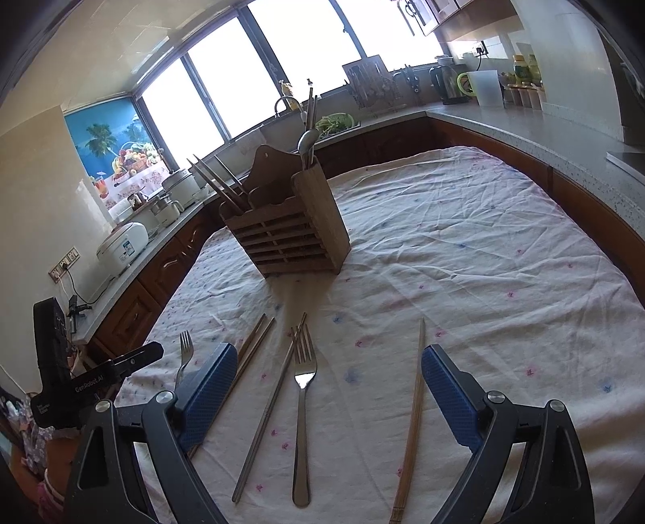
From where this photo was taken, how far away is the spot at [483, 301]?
19.9 cm.
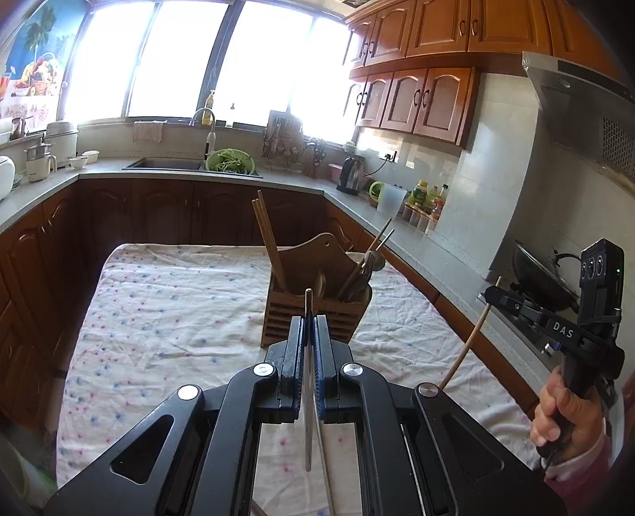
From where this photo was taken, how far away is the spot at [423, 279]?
71.4 cm.
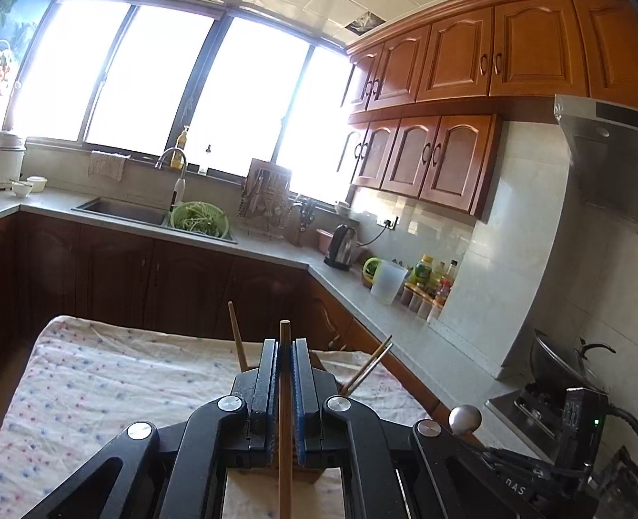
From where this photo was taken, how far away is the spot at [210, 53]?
152.0 cm.
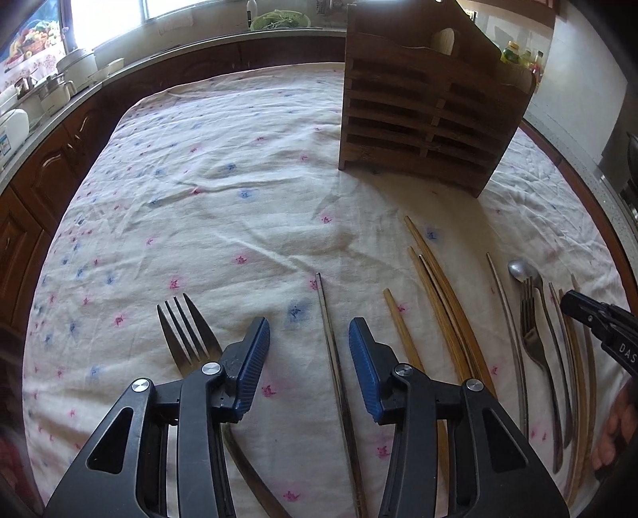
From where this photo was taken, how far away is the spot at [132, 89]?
72.4 cm.
